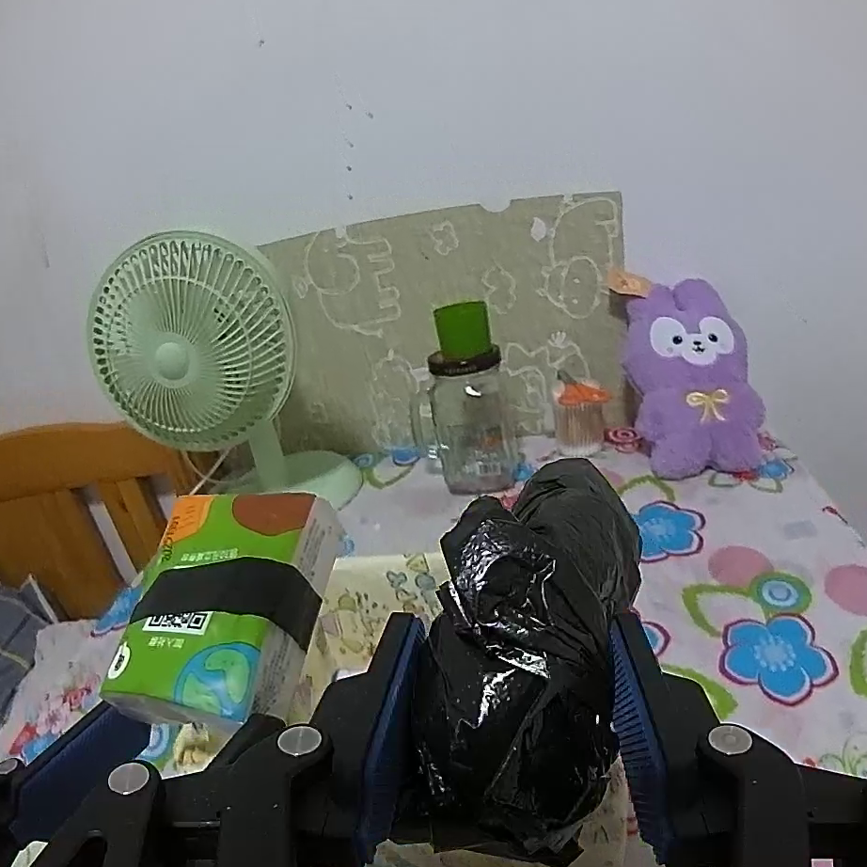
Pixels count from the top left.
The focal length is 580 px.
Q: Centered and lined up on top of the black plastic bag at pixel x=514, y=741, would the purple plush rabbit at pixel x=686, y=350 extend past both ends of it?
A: Yes
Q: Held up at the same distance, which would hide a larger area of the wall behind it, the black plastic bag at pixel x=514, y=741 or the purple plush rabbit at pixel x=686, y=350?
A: The purple plush rabbit
